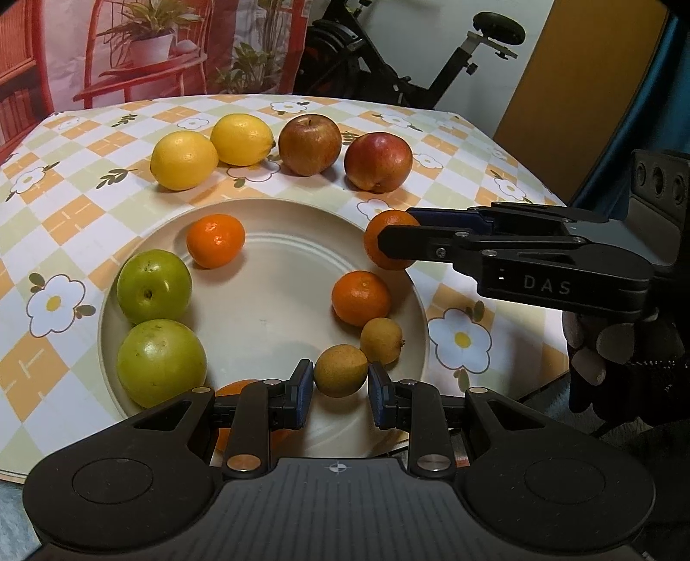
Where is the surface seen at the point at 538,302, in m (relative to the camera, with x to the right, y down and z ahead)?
(0.085, 0.004, 0.119)

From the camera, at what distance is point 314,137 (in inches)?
10.88

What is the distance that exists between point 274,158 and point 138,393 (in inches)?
11.14

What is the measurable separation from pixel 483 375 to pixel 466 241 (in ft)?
0.366

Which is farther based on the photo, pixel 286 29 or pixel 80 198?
pixel 286 29

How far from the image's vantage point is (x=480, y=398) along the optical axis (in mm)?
89

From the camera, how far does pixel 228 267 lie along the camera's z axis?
0.706ft

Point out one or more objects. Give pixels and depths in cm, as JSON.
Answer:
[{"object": "small tan fruit", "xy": [341, 370], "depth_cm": 14.6}, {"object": "tablecloth", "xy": [86, 207], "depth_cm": 22.8}, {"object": "plate", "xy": [268, 315], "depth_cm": 20.0}]

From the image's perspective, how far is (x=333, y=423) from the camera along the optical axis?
163 millimetres

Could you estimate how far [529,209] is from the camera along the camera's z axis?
0.188m

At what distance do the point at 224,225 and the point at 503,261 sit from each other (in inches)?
6.52

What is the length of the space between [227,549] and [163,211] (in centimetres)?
27.0

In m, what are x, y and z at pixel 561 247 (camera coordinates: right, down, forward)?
(0.107, -0.021, 0.128)

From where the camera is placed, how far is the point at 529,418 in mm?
72

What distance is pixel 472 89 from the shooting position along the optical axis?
1.168m

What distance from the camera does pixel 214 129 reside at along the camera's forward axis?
0.879 feet

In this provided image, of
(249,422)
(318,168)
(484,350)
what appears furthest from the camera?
(318,168)

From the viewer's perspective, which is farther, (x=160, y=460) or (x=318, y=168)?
(x=318, y=168)
